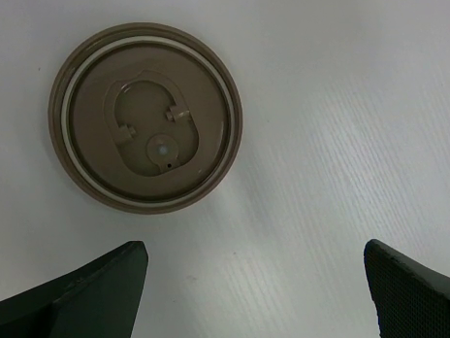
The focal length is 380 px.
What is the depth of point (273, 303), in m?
0.273
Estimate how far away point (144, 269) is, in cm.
15.2
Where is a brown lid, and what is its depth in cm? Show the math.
Position in the image: (145, 109)
Edges: (49, 118), (241, 118)
Size in pixels = 241 − 49 = 192 px
Physical size ≈ 11.8 cm
Distance = focal length × physical size / size in pixels = 380 × 11.8 / 192 = 23.4 cm
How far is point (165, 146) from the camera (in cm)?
24.5
